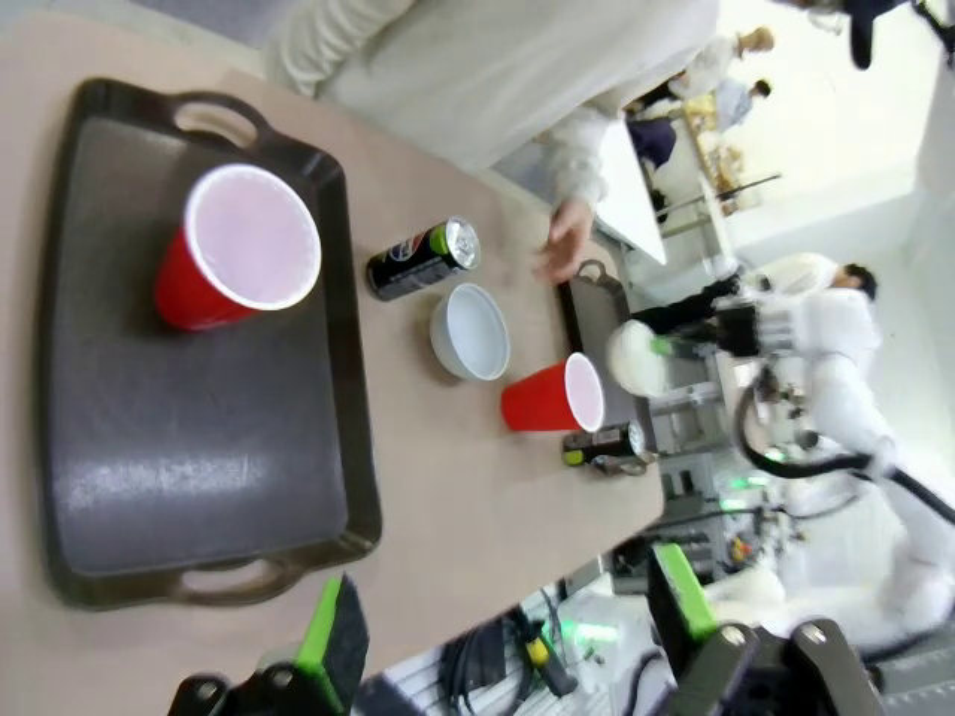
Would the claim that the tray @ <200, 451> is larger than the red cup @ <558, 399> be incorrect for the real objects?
no
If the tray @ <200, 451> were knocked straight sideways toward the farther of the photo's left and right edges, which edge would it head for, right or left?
right
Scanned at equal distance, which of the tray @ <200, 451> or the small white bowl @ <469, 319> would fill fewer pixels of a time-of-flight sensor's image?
the small white bowl
